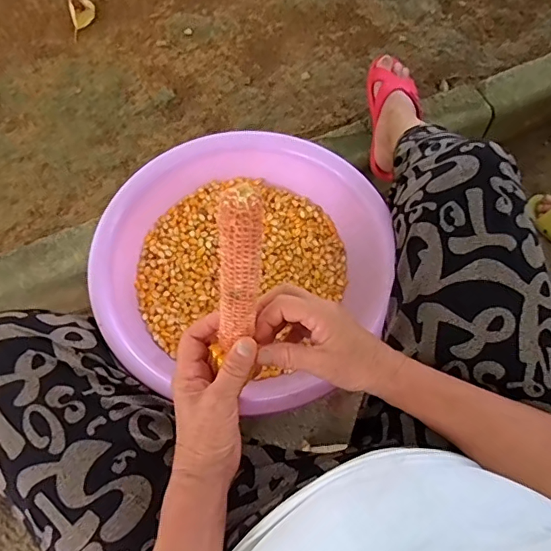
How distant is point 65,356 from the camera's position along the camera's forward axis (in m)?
0.451

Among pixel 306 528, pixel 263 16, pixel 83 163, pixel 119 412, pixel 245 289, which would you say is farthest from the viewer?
pixel 263 16

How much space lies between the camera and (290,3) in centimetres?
103.8

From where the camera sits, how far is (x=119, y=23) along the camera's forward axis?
3.446 feet

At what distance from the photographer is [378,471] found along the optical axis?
0.352 metres

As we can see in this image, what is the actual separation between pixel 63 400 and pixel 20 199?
61.8cm

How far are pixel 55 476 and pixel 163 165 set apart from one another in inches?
13.65

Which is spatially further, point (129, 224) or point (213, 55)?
point (213, 55)

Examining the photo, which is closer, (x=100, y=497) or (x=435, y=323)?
(x=100, y=497)

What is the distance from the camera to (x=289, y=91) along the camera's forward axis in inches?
37.55

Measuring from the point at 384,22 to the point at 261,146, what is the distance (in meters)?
0.593

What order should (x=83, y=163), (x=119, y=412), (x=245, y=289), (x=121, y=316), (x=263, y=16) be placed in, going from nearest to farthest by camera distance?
1. (x=245, y=289)
2. (x=119, y=412)
3. (x=121, y=316)
4. (x=83, y=163)
5. (x=263, y=16)

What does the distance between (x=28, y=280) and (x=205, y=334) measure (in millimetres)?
523

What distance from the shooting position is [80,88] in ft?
3.237

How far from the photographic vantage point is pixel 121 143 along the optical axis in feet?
3.077

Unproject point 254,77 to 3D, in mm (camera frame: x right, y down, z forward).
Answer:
(-42, -403, 986)

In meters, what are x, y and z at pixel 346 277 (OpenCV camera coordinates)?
(0.090, 0.002, 0.613)

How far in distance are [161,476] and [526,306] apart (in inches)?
13.67

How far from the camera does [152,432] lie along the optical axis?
1.421 feet

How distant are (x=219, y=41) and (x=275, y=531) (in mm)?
963

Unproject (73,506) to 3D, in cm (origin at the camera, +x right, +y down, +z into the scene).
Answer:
(-16.2, 18.5, 38.8)

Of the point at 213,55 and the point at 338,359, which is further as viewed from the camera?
the point at 213,55

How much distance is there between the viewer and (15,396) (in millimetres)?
422
